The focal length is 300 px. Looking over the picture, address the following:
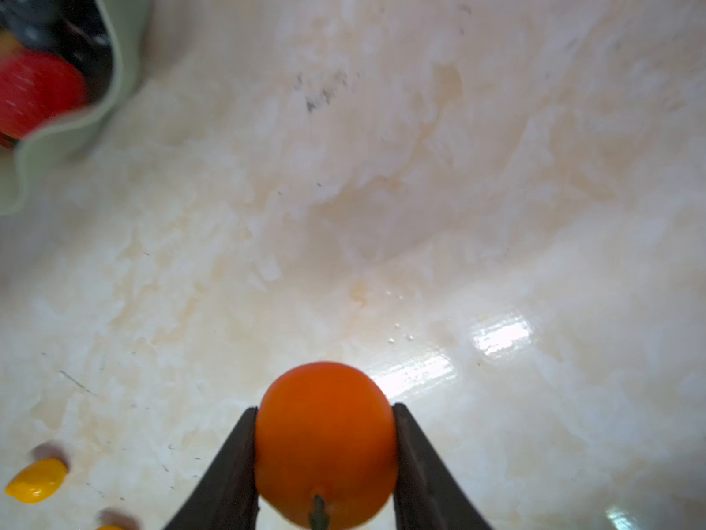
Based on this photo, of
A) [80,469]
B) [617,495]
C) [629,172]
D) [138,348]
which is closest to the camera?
[629,172]

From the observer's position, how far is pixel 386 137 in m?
0.161

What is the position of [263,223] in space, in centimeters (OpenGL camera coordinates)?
(-5.5, 2.4, -17.5)

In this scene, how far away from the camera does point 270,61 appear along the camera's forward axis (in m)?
0.162

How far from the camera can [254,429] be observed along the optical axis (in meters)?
0.083

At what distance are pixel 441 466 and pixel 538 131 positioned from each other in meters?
0.150

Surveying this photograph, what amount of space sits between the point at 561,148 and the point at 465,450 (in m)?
0.157

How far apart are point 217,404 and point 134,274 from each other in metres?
0.100

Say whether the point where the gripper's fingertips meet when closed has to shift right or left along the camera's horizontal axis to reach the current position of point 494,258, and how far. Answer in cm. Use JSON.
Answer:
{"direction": "right", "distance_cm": 8.3}

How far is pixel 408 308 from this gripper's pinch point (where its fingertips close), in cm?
8.9

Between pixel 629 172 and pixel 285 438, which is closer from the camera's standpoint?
pixel 285 438

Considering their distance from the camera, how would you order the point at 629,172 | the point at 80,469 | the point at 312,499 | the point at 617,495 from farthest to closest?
the point at 80,469
the point at 617,495
the point at 629,172
the point at 312,499

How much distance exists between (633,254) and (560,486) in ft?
0.391

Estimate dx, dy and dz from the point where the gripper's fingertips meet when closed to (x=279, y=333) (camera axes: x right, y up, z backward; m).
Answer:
(-0.037, 0.007, -0.088)

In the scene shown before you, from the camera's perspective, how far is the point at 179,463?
0.206m

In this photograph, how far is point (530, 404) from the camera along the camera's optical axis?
0.560 feet

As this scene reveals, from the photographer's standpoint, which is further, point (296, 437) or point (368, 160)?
point (368, 160)

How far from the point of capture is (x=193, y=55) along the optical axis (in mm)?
166

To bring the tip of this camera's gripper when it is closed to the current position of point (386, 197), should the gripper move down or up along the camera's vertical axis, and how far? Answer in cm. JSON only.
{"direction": "up", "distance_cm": 8.2}

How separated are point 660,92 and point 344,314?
0.584 ft

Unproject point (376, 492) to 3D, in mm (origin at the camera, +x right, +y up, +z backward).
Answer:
(5, -54, -78)

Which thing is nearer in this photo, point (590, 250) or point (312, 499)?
point (312, 499)

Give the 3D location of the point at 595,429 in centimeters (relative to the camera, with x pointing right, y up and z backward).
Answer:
(12.3, -7.9, -16.9)

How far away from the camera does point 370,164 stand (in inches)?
6.44

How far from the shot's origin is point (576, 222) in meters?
0.156

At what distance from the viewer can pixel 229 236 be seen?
179 millimetres

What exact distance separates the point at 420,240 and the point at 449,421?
97 millimetres
